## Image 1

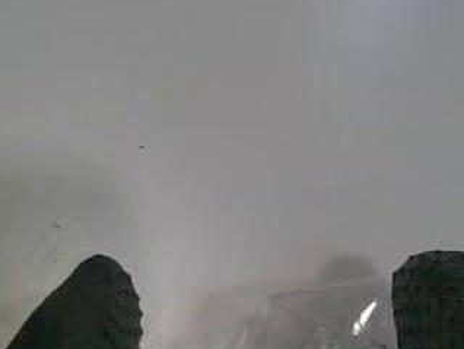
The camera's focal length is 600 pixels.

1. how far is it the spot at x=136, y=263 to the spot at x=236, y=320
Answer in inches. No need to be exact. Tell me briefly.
About 1 inch apart.
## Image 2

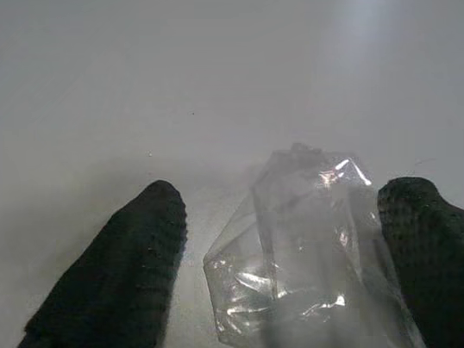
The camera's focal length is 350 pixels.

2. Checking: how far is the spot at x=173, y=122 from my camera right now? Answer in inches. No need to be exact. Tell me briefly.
Close to 6 inches.
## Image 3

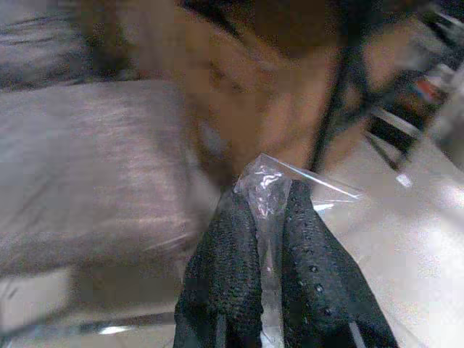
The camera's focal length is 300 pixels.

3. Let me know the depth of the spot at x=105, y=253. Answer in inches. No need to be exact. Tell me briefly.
Looks like 14 inches.
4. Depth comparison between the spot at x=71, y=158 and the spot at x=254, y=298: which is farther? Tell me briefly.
The spot at x=71, y=158 sits farther back.
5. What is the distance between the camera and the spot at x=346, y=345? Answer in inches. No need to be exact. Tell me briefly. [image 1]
I'd say 4 inches.
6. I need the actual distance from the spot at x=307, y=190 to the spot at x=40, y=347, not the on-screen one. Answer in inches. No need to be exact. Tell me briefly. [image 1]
approx 3 inches
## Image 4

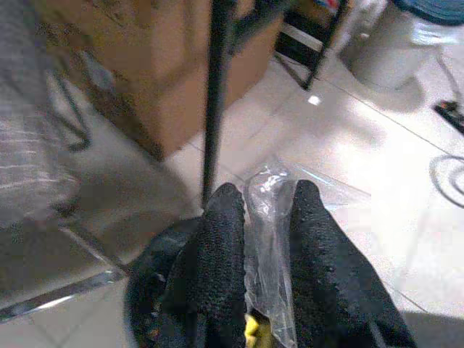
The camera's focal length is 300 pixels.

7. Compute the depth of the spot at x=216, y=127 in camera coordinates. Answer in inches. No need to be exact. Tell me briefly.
The camera is 19 inches from the spot at x=216, y=127.
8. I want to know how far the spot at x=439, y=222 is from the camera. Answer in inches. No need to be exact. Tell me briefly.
About 33 inches.
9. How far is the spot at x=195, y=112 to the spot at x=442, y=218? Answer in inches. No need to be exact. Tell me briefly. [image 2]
Close to 4 inches.
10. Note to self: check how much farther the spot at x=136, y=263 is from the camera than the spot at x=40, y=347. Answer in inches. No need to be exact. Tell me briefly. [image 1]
2 inches farther.
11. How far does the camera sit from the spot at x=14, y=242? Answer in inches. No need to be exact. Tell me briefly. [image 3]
I'd estimate 14 inches.
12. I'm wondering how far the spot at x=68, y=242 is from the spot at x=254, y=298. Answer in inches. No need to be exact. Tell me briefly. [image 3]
Looks like 14 inches.
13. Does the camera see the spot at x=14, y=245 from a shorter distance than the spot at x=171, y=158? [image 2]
Yes.
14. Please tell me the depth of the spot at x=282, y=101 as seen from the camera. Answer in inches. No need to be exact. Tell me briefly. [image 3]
22 inches.
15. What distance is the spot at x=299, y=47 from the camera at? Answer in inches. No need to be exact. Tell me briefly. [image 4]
40 inches or so.
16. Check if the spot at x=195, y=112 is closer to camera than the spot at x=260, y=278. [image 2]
No.
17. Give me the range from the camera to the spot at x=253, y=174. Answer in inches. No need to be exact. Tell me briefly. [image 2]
5 inches or so.
